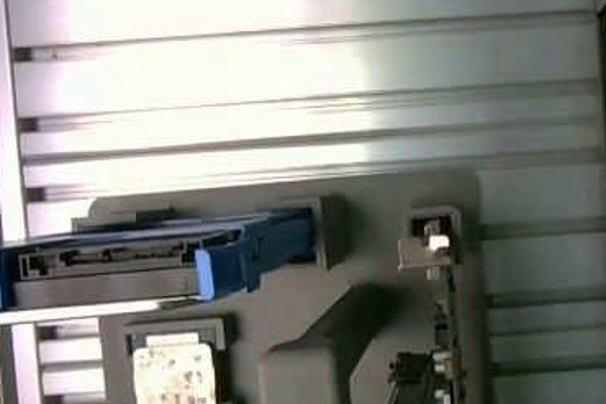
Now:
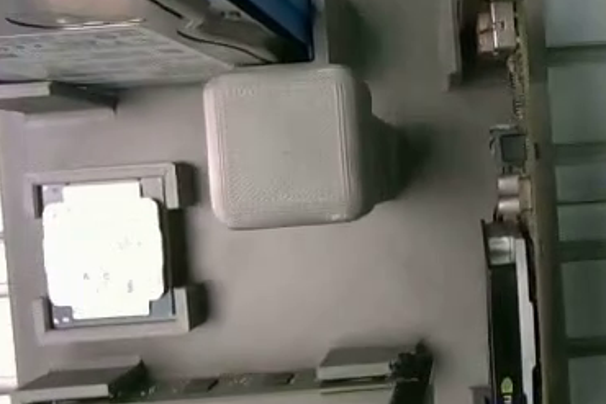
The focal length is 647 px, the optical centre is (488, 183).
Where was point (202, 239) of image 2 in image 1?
[240, 366]
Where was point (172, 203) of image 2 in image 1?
[221, 346]
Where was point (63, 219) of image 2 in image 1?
[146, 359]
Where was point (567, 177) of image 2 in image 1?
[497, 316]
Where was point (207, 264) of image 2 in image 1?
[243, 383]
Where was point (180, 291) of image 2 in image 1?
out of view
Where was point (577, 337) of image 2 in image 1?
out of view
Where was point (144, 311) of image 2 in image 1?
out of view
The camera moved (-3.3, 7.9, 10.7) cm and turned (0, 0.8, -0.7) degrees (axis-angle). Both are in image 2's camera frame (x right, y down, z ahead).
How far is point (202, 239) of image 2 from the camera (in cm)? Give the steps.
Same point in image 1: (240, 366)
Lens distortion: small
Corrected for the turn = (240, 366) rotated by (0, -0.8, 0.7) degrees = (227, 364)
Parallax in y = 364 - 239 = 125 px
Pixels from centre = 364 - 183 = 181 px
Depth = (focal length · move down - pixels from centre · move ahead) / parallax = (647 · 7.9 - 181 · 10.7) / 125 = (5111.3 - 1936.7) / 125 = 3174.6 / 125 = 25.4 cm
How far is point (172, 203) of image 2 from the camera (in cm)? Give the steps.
Same point in image 1: (221, 346)
Lens distortion: small
Corrected for the turn = (221, 346) rotated by (0, -0.8, 0.7) degrees = (208, 344)
Parallax in y = 344 - 203 = 141 px
Pixels from centre = 344 - 183 = 161 px
Depth = (focal length · move down - pixels from centre · move ahead) / parallax = (647 · 7.9 - 161 · 10.7) / 141 = (5111.3 - 1722.7) / 141 = 3388.6 / 141 = 24.0 cm
